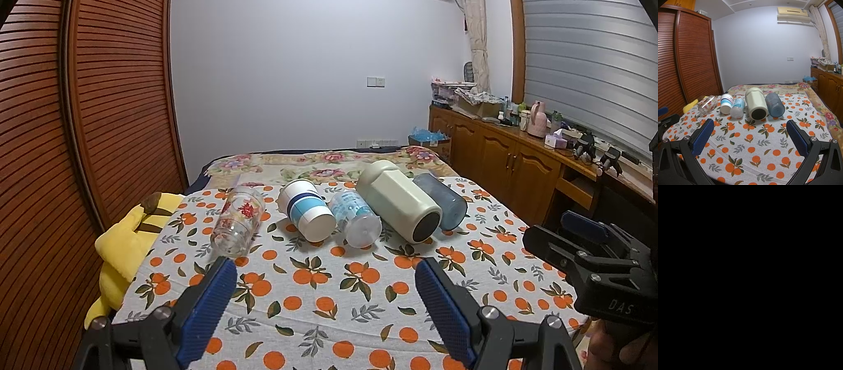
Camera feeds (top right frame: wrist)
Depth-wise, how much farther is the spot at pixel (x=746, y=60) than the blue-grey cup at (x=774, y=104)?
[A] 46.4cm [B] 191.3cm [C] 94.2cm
B
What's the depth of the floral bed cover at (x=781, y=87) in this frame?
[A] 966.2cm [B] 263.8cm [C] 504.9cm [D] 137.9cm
D
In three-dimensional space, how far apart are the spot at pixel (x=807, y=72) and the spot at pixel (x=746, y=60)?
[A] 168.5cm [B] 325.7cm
A
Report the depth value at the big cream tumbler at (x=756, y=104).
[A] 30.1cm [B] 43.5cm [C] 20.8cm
A
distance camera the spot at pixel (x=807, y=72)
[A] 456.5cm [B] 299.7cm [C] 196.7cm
C
